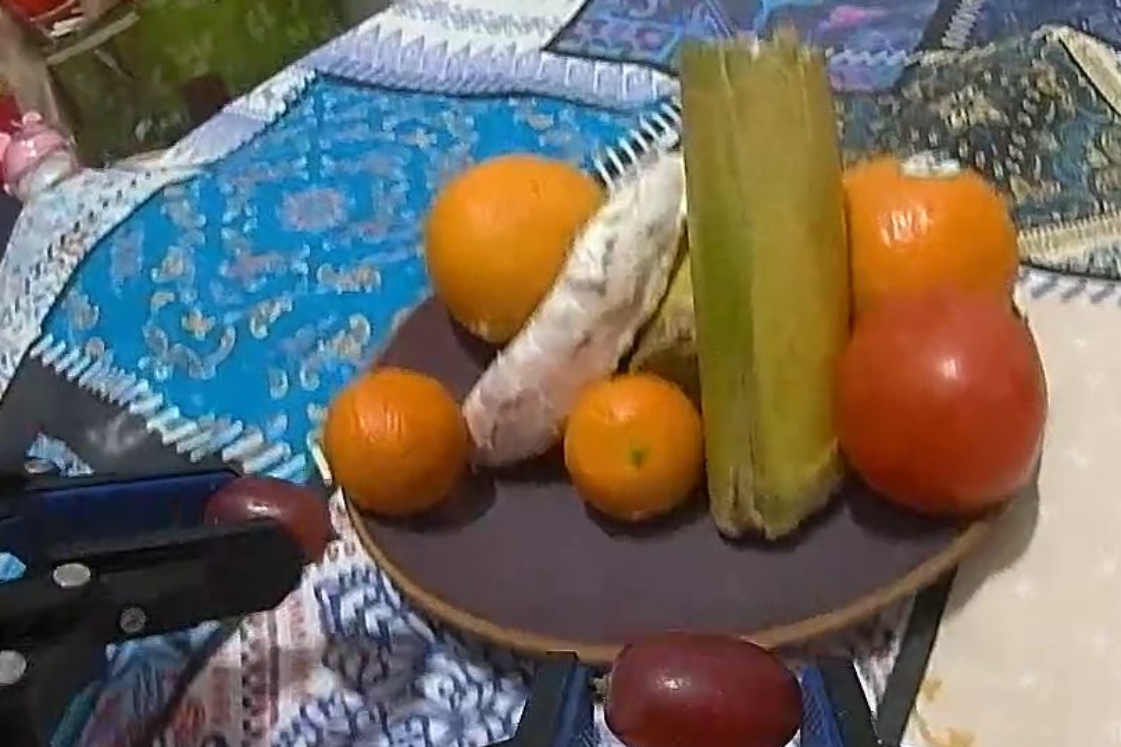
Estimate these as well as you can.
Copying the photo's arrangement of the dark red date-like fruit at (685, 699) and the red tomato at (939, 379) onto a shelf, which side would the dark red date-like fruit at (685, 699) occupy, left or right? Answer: left
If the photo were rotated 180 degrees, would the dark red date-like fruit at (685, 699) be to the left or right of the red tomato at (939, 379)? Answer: right
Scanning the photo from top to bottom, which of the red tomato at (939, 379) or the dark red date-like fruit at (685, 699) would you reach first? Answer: the red tomato
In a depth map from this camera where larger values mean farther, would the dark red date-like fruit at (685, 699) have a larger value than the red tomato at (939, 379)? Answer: no
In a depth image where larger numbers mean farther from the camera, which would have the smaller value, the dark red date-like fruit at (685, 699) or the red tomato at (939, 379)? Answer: the dark red date-like fruit
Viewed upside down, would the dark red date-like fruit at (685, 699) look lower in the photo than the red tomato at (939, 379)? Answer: no
